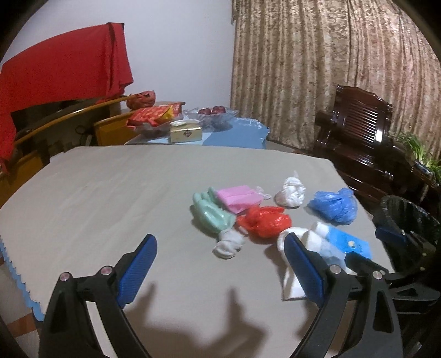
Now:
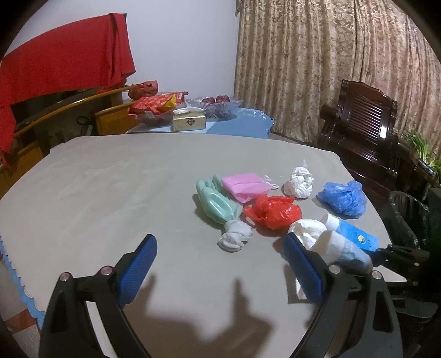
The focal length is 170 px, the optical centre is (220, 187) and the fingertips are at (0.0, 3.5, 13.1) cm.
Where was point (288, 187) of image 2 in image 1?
[280, 197]
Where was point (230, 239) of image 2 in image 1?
[224, 247]
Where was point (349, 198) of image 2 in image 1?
[339, 206]
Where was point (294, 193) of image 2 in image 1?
[286, 202]
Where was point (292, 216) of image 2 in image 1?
[281, 224]
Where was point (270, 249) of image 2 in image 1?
[261, 256]
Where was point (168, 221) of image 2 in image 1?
[166, 231]
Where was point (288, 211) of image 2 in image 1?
[277, 220]
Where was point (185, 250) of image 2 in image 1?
[182, 258]
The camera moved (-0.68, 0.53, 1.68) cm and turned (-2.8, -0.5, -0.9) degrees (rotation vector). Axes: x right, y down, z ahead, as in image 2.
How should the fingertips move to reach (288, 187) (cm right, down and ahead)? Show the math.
Match in image 1: (280, 197)
Lens distortion: small
With the camera's turn undone = (280, 197) rotated by (2.8, 0.5, 0.9) degrees = (281, 190)
Disparity in x = 281 − 288 = -7 px, too small to triangulate
Depth by eye ≈ 29.1 cm
Right of the camera ≈ 12.4 cm
Down from the camera ≈ 0.0 cm
Offset = (right, down, depth) − fingertips = (12.4, 0.0, 29.1) − (0.0, 3.5, 13.1) = (12.4, -3.5, 16.0) cm
Between the fingers? no
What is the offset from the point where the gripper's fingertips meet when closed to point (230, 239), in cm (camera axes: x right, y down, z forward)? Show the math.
Match in image 1: (224, 247)
Lens distortion: small
With the camera's turn undone = (224, 247) rotated by (2.8, 0.5, 0.9) degrees = (225, 238)
Disparity in x = 225 − 230 = -5 px, too small to triangulate
Depth by eye ≈ 19.5 cm
Right of the camera = (x − centre x) × depth / focal length = (230 − 220) × 19.5 / 170 = 1.1 cm
Down from the camera = (y − centre y) × depth / focal length = (239 − 187) × 19.5 / 170 = 6.0 cm
Offset = (right, down, depth) − fingertips = (1.1, 6.0, 19.5) − (0.0, 3.5, 13.1) = (1.1, 2.5, 6.4) cm
Between the fingers? no
